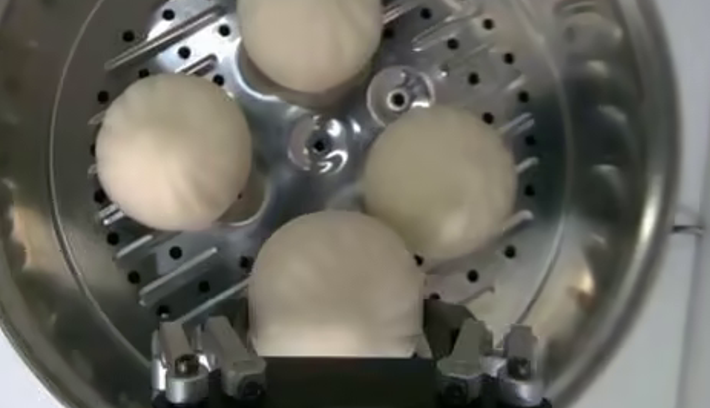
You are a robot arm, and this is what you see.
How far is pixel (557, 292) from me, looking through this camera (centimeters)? 26.4 cm
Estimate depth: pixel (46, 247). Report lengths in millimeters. 231 mm
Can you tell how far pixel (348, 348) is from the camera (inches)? 8.4 in
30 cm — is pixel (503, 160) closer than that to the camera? yes
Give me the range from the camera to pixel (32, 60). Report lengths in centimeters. 22.3 cm
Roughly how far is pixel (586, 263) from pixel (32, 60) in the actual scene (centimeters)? 28.2 cm
